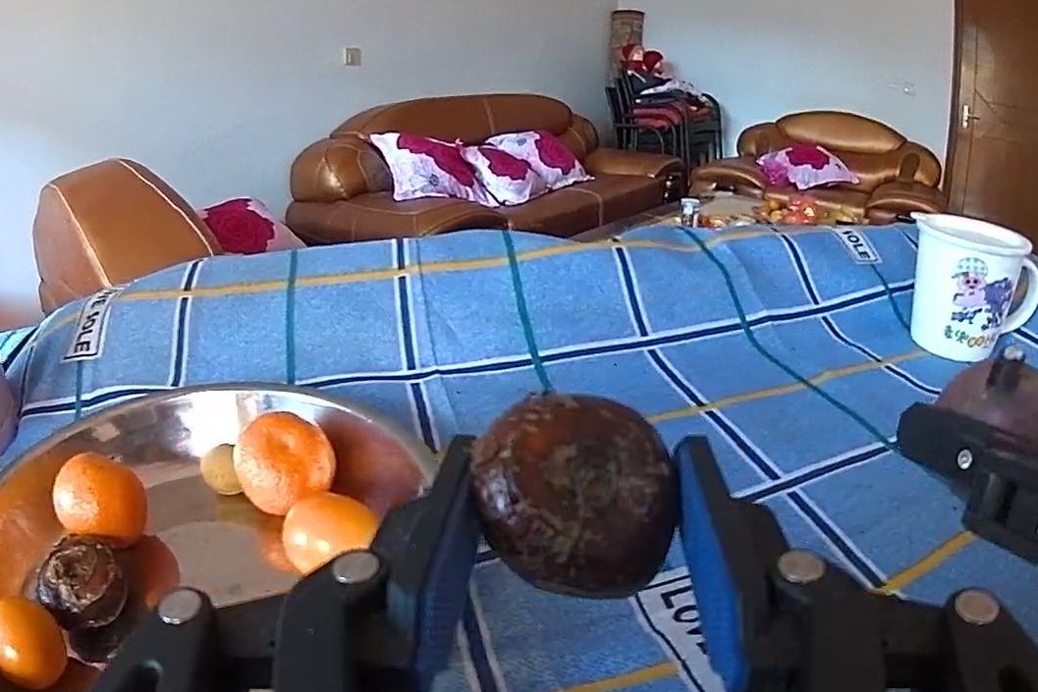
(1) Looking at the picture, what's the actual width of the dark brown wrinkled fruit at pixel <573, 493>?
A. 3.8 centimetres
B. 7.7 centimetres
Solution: A
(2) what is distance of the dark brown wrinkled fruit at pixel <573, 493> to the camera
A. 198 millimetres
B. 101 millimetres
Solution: B
